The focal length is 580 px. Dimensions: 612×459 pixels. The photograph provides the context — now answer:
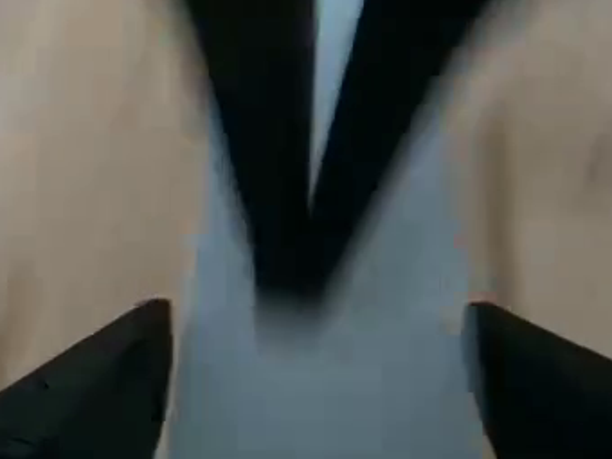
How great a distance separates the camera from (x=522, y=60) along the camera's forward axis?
0.214m

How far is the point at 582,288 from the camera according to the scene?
0.167 meters

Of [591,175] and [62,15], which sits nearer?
[591,175]

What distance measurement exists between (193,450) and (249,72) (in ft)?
0.297

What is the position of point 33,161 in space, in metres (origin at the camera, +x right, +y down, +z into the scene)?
(-0.092, -0.023, 0.190)

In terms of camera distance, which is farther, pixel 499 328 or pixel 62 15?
pixel 62 15

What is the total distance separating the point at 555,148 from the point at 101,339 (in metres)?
0.159

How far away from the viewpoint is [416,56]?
8.9 centimetres

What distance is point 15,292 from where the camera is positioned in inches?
6.49

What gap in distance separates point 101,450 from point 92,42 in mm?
188

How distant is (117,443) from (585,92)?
0.632ft

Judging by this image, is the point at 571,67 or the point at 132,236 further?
the point at 571,67

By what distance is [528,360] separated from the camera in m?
0.087

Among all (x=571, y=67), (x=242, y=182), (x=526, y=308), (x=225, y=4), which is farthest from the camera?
(x=571, y=67)

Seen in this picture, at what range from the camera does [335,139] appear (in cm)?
10.1

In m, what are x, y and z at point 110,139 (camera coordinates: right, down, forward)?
(-0.067, -0.031, 0.195)

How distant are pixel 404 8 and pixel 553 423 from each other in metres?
0.061

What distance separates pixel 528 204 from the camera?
0.181 m

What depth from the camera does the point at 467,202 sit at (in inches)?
7.13

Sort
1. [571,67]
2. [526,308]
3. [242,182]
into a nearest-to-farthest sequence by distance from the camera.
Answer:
1. [242,182]
2. [526,308]
3. [571,67]

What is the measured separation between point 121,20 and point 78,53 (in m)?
0.023

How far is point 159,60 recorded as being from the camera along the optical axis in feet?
0.703

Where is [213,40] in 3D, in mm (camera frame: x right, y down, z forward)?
(-15, -30, 93)
